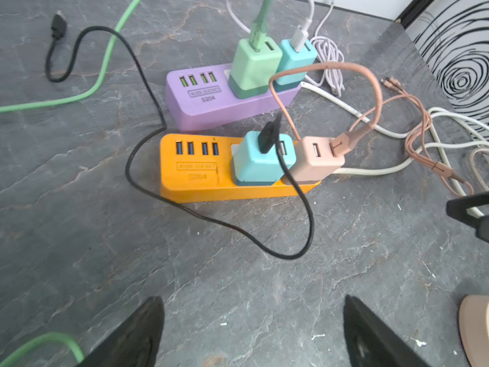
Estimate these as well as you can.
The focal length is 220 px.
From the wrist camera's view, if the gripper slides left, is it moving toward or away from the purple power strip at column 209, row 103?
toward
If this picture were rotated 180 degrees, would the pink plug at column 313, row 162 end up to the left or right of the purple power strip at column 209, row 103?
left
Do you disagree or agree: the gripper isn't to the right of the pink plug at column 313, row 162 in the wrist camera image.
agree
